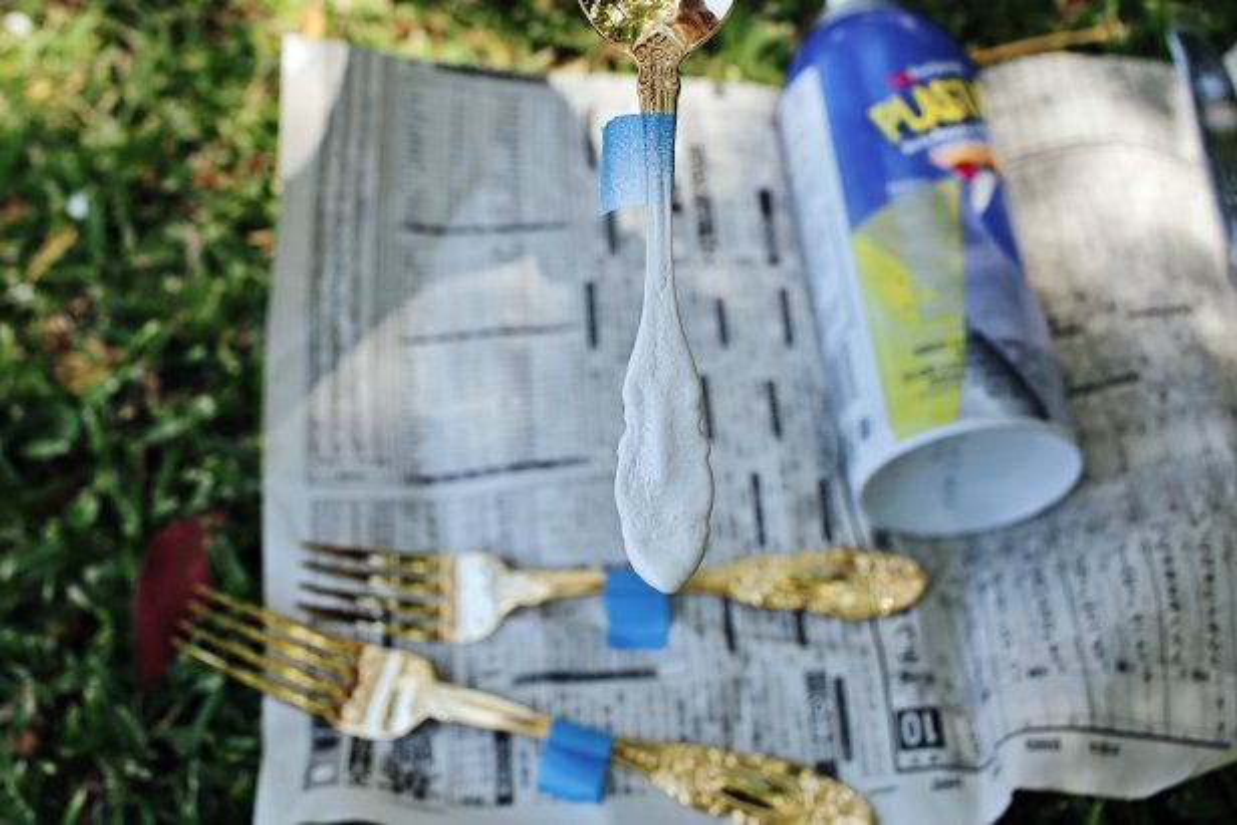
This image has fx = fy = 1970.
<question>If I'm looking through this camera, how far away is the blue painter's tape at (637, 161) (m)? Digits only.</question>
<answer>0.442</answer>
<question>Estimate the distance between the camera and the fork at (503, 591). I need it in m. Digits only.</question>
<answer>0.601</answer>
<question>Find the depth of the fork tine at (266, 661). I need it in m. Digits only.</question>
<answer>0.587</answer>
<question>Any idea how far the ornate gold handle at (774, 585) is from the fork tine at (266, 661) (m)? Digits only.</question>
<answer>0.155</answer>
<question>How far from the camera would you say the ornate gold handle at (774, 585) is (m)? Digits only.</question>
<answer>0.599</answer>
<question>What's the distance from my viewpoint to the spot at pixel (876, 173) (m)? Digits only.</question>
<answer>0.608</answer>
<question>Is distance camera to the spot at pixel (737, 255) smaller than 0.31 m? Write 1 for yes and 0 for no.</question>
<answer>0</answer>
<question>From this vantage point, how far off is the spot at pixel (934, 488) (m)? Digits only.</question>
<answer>0.605</answer>
